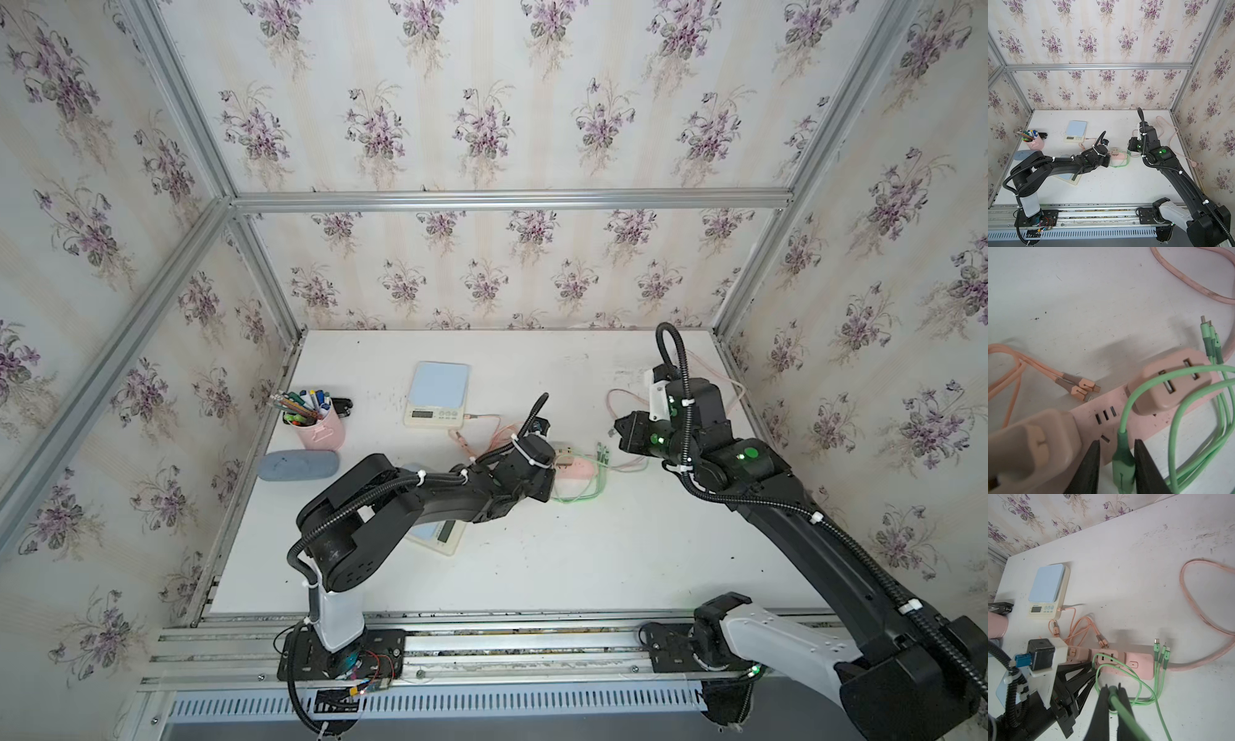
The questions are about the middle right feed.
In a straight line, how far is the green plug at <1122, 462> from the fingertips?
It measures 11 millimetres.
